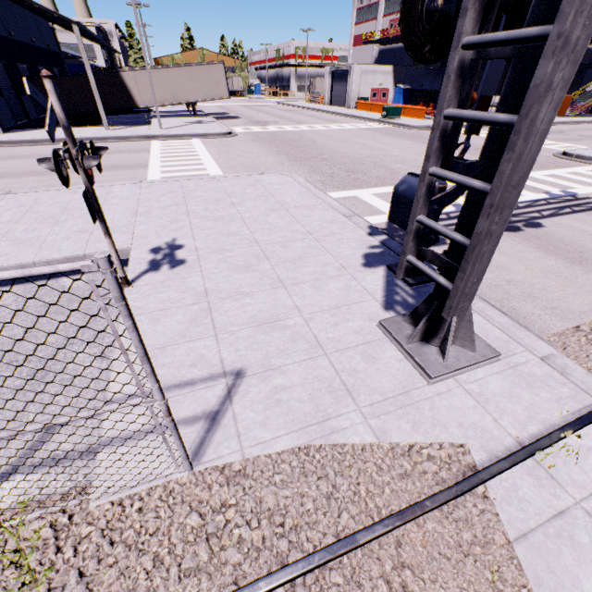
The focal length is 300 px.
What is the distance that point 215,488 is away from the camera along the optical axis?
2.46m

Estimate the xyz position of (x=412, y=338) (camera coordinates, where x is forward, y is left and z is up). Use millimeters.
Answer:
(3705, -1453, -527)

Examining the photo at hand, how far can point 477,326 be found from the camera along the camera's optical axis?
4.23 metres

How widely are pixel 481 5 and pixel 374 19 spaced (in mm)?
58624

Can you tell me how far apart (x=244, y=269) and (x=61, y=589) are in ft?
14.0

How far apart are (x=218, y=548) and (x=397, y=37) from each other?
166ft

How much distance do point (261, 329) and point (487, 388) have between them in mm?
2811

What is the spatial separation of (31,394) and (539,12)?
586 cm

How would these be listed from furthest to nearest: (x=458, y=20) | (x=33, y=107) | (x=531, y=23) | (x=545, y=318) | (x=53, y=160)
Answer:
(x=33, y=107), (x=545, y=318), (x=53, y=160), (x=458, y=20), (x=531, y=23)

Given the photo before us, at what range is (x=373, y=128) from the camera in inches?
1006

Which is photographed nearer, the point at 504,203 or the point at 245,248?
the point at 504,203

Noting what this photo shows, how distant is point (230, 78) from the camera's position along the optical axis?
236ft

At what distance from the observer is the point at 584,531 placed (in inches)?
90.0

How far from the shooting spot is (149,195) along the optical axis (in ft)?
29.0

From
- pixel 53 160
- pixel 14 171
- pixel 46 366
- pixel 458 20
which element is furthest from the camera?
pixel 14 171

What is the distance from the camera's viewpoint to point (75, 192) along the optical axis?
8.93 m

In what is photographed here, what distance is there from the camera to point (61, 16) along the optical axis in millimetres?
16438

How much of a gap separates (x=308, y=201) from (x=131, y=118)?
35.0 metres

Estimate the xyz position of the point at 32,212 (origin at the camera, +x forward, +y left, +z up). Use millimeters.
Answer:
(7582, 6741, 2144)

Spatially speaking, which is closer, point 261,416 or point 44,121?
point 261,416

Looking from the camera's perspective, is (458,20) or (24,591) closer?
(24,591)

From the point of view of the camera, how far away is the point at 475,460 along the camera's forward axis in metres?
2.71

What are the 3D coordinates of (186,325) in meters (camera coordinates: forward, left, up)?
(4.16, 1.54, -0.41)
